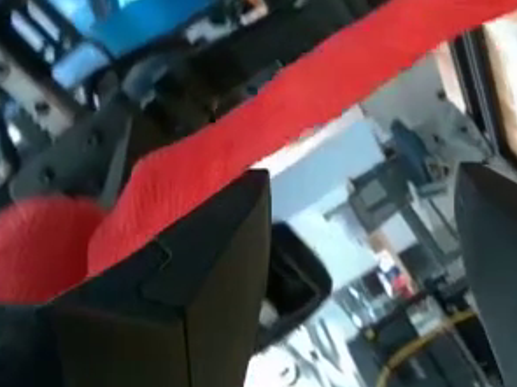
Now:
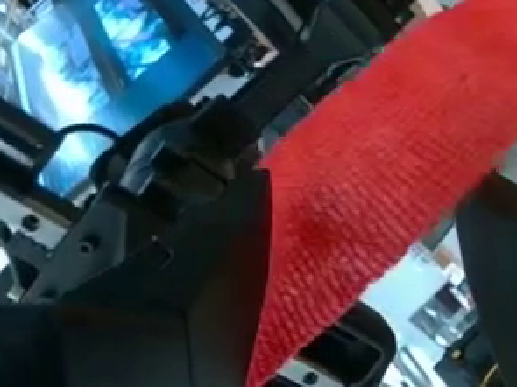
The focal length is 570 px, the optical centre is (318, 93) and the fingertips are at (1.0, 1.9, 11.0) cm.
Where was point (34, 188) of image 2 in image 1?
[47, 77]
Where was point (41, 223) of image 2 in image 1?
[51, 110]
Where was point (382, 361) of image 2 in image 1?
[316, 301]
